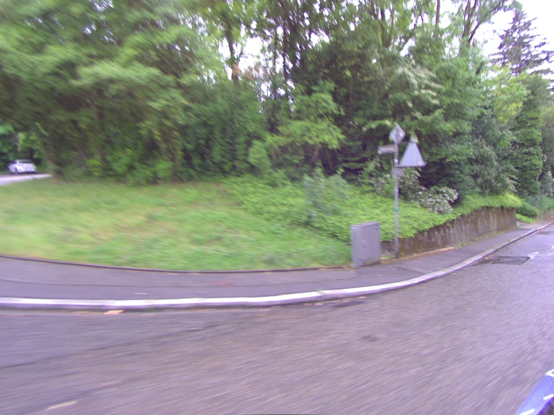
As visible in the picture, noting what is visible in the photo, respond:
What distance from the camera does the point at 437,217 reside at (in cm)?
1188

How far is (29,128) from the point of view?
13669 mm

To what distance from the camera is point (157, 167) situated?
11.3 metres

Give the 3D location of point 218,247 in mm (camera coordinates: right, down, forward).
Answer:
(-1296, 843, 7636)

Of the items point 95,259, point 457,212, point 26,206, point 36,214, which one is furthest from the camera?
point 457,212

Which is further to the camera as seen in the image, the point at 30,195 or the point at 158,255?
the point at 30,195

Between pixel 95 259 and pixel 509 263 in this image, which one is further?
pixel 509 263

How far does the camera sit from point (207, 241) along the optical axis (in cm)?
802

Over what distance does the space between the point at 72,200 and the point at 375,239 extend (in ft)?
27.3

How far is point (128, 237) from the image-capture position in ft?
25.6

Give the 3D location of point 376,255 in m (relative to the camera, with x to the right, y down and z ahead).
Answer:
(2.58, 1.19, 8.82)

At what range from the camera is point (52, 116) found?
10.8 meters

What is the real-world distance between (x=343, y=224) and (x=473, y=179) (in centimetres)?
1012

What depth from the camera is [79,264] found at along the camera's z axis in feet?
21.4

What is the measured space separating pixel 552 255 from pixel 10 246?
47.0 feet

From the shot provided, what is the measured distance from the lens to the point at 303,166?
14.1 metres

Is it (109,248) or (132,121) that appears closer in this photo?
(109,248)

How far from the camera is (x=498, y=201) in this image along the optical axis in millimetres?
18031

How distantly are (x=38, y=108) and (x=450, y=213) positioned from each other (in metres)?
15.0

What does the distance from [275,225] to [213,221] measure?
1679mm

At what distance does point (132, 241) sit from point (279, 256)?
10.5 feet

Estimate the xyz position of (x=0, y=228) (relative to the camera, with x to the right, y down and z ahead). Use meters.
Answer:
(-5.97, 0.43, 7.52)

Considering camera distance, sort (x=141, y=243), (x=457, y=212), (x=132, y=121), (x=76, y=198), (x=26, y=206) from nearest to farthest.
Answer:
(x=141, y=243), (x=26, y=206), (x=76, y=198), (x=132, y=121), (x=457, y=212)
